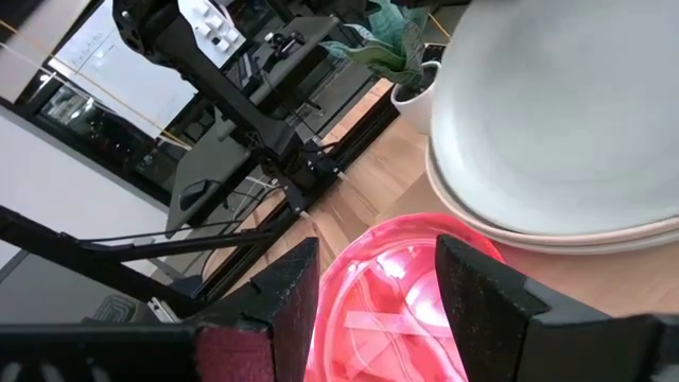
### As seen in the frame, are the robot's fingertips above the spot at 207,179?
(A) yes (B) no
(B) no

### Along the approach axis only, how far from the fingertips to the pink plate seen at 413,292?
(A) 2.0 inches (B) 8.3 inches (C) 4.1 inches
(C) 4.1 inches

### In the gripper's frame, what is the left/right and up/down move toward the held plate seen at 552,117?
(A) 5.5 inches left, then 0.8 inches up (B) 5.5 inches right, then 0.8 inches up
(B) 5.5 inches right, then 0.8 inches up

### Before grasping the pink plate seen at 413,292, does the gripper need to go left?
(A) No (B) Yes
(A) No

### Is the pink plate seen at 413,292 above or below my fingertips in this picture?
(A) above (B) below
(B) below

